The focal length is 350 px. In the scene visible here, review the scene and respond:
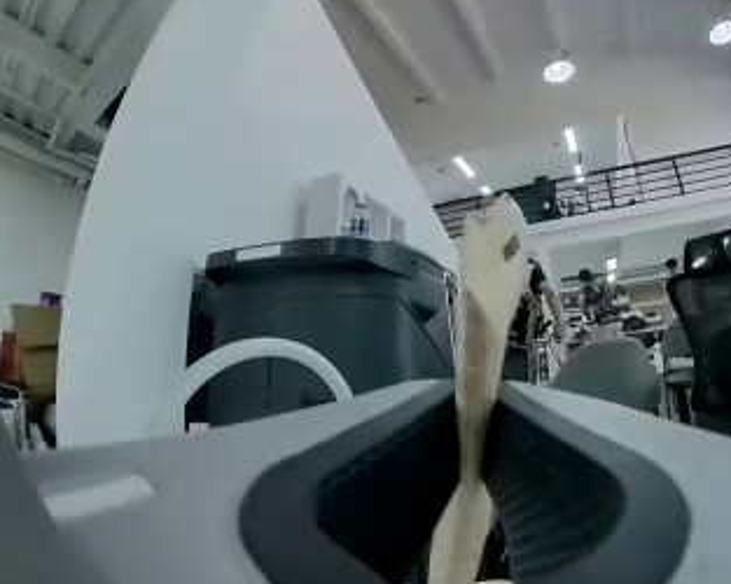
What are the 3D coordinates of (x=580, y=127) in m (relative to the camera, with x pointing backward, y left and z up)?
(-4.817, -3.595, 2.778)

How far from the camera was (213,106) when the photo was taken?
888 mm

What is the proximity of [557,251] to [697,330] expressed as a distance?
4884 millimetres

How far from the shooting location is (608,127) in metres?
4.577

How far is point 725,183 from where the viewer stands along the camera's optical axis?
343.5 centimetres

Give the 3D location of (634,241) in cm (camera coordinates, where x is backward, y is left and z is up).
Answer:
(-456.9, -426.7, 65.5)

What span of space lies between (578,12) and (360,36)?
3640 mm

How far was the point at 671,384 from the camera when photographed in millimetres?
860

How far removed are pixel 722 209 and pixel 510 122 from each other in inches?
154.40

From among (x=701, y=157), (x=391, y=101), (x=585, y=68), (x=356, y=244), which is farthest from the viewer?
(x=391, y=101)

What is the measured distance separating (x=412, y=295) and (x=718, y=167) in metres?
6.231

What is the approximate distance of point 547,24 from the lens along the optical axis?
13.314 ft

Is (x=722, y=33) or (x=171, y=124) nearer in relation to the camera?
(x=171, y=124)

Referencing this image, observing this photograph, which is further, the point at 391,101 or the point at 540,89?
the point at 391,101

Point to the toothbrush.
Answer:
[486, 286]

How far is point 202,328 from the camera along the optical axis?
0.969m

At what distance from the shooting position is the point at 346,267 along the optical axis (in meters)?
0.725

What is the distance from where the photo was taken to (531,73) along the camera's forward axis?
4.934 metres
